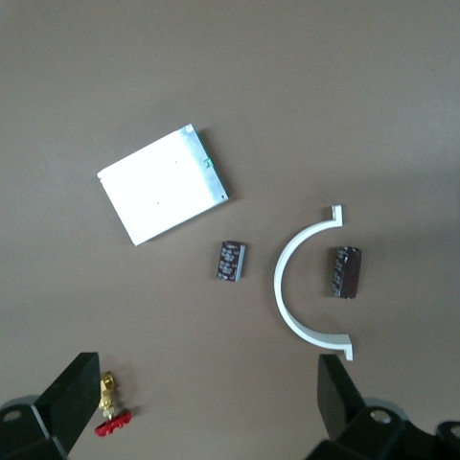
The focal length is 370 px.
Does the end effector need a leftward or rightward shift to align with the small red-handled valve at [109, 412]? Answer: left
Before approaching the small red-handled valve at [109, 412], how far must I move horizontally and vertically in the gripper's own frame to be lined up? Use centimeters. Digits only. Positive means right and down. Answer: (-16.2, 21.8)
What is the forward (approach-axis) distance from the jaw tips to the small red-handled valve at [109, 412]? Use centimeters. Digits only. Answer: 33.5
